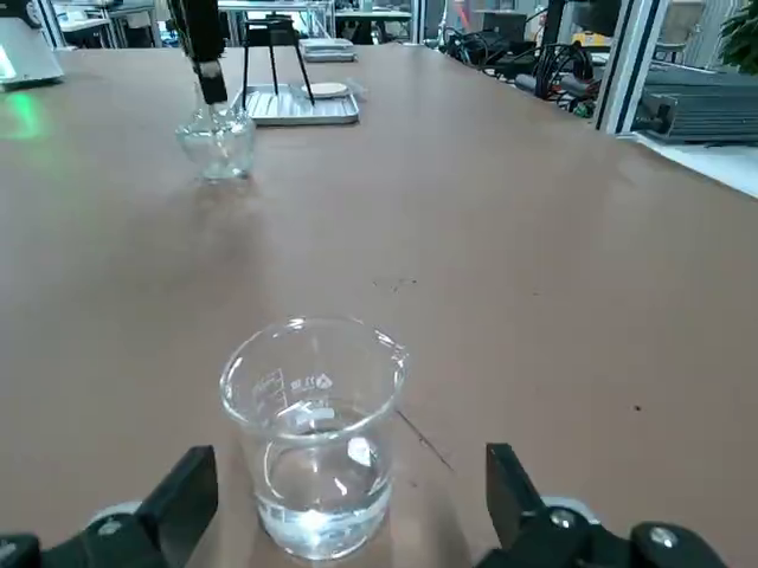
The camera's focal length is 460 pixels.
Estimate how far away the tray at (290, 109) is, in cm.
75.8
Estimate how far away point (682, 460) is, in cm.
20.5
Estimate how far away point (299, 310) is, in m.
0.296
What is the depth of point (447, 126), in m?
0.688
